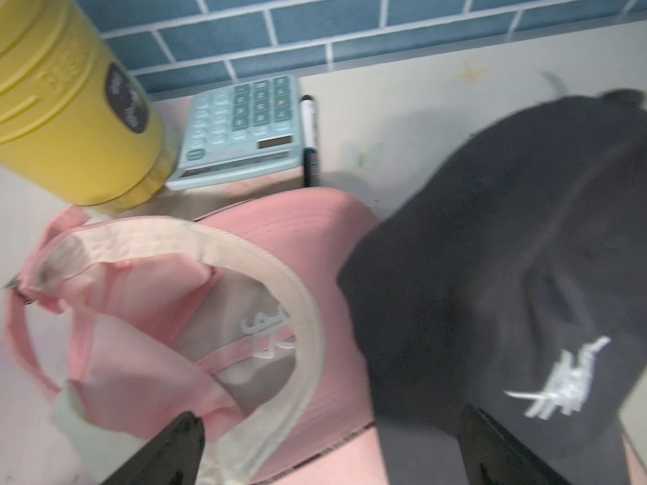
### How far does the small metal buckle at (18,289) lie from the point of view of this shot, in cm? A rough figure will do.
about 17 cm

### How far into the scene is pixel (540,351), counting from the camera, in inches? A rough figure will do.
about 5 in

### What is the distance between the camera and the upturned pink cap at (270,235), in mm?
about 221 mm

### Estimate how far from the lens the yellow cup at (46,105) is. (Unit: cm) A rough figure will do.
about 18 cm

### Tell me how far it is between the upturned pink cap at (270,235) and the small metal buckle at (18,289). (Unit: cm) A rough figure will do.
about 16 cm

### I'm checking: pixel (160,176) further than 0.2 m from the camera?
yes

